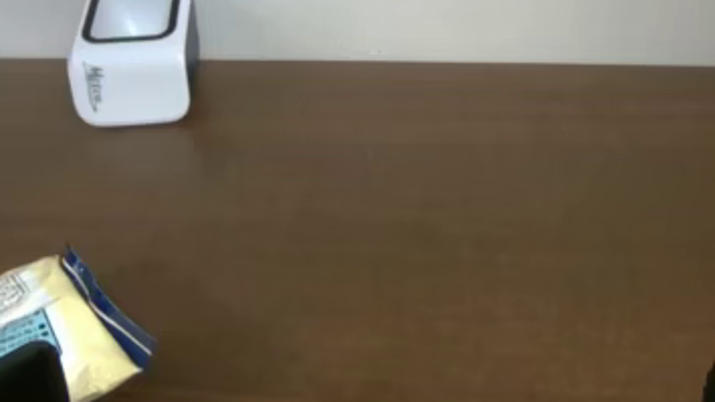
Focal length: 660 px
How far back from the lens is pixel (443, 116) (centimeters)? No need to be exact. 52 centimeters
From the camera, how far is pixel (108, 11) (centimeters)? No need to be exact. 53 centimeters
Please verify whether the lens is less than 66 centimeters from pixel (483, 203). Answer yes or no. yes
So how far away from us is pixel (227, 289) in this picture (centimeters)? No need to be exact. 37 centimeters
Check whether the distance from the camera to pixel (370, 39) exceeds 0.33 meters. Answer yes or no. yes
